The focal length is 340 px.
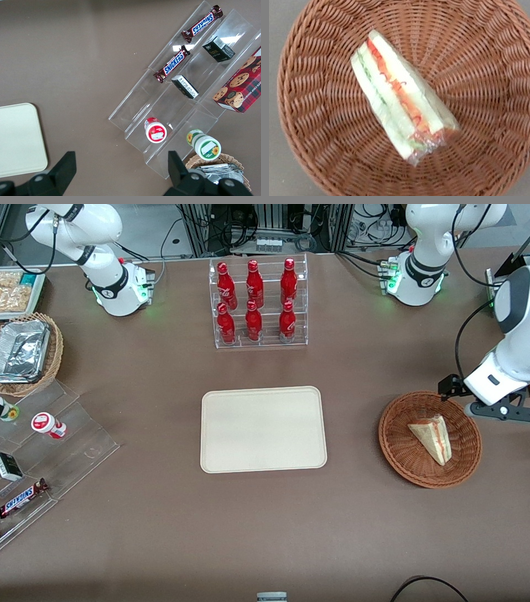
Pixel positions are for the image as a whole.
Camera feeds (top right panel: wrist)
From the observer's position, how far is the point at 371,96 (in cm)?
33.8

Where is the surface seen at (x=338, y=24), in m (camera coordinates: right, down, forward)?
(-0.067, -0.081, 0.387)

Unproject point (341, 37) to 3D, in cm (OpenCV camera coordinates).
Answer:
(-6.6, -7.0, 39.9)

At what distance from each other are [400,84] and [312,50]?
0.123 metres

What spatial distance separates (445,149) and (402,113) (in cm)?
12.8

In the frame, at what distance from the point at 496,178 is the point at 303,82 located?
0.794ft

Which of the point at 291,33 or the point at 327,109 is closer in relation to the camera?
the point at 291,33

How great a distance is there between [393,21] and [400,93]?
0.370 feet

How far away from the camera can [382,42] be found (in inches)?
14.01

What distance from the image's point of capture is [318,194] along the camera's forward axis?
0.452 m

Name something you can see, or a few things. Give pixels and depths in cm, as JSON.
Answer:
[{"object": "wicker basket", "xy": [500, 27], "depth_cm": 35.8}]

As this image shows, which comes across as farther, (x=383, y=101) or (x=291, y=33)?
(x=291, y=33)

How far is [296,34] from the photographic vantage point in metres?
0.362

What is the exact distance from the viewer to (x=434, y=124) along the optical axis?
11.33 inches

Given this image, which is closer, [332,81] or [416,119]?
[416,119]

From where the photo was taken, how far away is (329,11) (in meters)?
0.366

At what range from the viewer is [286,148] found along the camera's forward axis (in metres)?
0.445

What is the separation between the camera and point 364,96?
1.321 ft
